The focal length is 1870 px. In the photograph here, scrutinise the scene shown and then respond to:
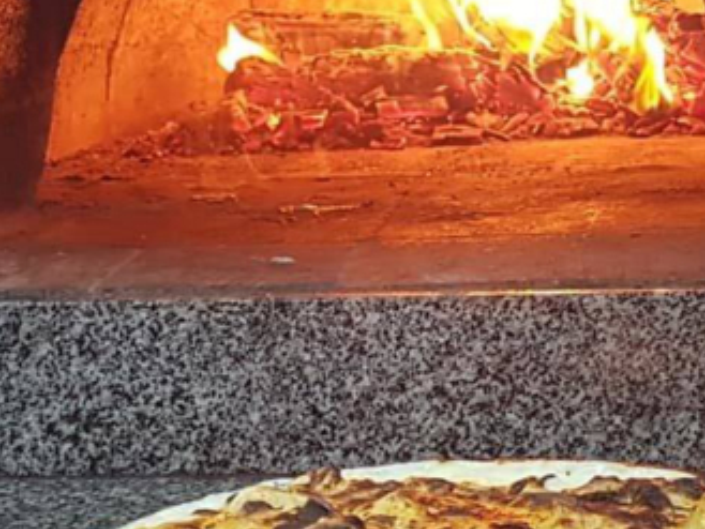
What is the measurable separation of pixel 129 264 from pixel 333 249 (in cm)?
26

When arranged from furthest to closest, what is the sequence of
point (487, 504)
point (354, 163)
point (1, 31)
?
point (354, 163) > point (1, 31) > point (487, 504)

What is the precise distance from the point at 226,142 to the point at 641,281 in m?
1.22

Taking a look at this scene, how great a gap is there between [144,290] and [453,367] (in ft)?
1.23

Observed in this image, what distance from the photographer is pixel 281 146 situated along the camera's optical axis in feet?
10.4

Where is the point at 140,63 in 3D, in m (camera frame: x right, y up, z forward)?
(-0.36, 0.34, 3.16)

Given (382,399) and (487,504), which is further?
(382,399)

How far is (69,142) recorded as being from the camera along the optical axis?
302cm

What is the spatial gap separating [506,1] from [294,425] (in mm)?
1253

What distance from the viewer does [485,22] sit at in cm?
323

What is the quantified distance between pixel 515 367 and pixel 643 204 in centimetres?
53

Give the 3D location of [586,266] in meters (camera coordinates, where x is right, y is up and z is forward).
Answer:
(0.27, 0.00, 2.19)

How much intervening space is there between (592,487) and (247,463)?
94 cm

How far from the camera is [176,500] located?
2.06 metres

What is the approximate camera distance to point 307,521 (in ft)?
4.03

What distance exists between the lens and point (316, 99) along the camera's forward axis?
3.21 meters

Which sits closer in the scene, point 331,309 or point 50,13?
point 331,309

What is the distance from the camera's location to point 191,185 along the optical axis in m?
2.88

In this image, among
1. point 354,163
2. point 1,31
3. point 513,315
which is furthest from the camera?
point 354,163

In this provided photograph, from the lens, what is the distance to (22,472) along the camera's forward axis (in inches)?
86.4

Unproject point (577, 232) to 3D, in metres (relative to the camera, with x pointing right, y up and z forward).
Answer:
(0.29, 0.04, 2.38)

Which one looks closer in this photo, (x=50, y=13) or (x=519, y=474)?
(x=519, y=474)

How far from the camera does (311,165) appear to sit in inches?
120
